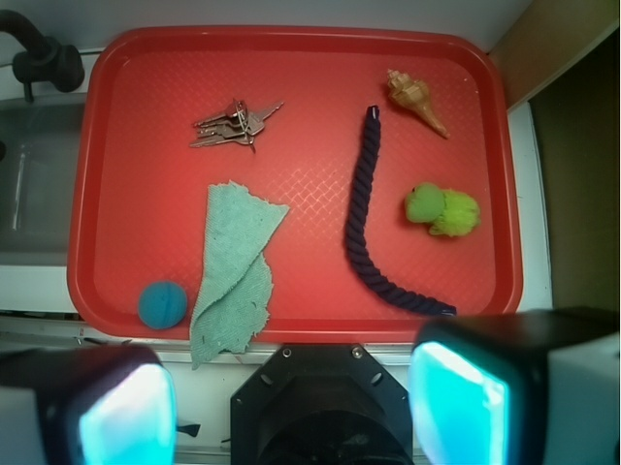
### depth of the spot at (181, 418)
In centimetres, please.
28.0cm

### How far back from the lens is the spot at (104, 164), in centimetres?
30.4cm

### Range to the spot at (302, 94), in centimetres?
31.6cm

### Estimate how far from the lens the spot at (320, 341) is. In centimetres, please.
27.6cm

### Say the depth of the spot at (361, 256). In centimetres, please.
29.1cm

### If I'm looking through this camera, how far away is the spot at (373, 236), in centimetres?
30.1cm

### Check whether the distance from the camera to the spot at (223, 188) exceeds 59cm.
no

